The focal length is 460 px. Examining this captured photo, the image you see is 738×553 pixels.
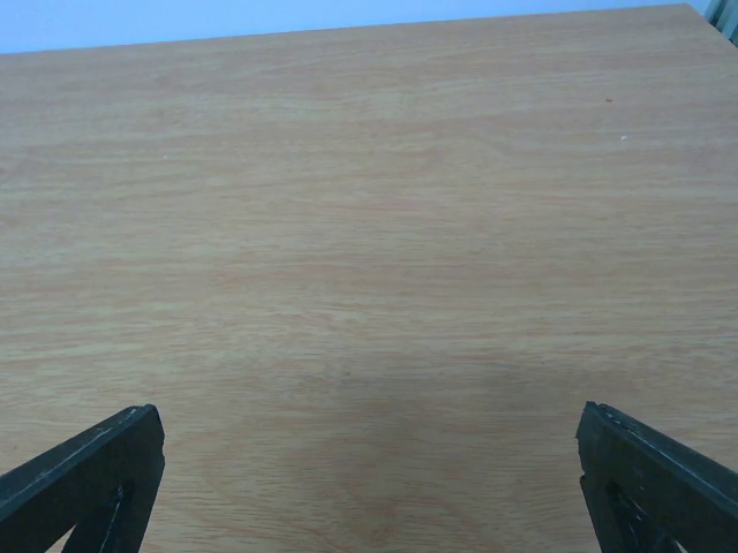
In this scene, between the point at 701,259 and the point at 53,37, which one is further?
the point at 53,37

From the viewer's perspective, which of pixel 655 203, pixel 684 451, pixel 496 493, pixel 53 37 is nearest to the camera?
pixel 684 451

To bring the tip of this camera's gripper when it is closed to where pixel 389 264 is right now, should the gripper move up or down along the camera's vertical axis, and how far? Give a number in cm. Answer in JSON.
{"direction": "up", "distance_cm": 3.8}

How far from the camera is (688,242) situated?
21.1cm

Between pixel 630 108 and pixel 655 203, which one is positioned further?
pixel 630 108

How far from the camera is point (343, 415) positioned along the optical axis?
0.553ft

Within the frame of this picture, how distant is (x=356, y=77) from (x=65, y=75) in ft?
0.810

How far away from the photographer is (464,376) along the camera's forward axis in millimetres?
175

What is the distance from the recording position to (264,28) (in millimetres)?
393

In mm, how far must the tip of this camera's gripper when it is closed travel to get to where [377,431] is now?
72

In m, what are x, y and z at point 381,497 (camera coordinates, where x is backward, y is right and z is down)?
(-0.149, 0.005, 0.074)

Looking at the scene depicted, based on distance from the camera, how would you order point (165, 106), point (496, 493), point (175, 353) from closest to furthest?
point (496, 493), point (175, 353), point (165, 106)

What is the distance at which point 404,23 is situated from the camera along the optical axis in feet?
1.283

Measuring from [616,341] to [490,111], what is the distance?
0.176 m

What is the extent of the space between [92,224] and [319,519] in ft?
0.658

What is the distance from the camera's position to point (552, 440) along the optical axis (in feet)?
0.516

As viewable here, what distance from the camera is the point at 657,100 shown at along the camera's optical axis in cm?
28.9

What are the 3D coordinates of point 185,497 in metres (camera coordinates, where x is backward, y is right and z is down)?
(-0.153, -0.062, 0.076)

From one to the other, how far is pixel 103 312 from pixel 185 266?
0.136 ft

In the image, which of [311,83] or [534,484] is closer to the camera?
[534,484]

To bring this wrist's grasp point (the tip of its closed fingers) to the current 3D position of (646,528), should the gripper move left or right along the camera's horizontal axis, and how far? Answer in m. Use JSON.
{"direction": "right", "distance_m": 0.049}

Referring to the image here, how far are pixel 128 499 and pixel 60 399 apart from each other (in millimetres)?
126

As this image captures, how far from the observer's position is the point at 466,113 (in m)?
0.294

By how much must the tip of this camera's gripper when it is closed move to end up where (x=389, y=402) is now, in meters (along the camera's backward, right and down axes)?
(-0.075, 0.008, 0.015)

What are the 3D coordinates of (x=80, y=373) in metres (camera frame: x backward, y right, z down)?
(-0.188, -0.119, 0.042)

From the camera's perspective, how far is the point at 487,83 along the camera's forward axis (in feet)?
1.041

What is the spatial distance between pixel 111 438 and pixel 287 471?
0.298ft
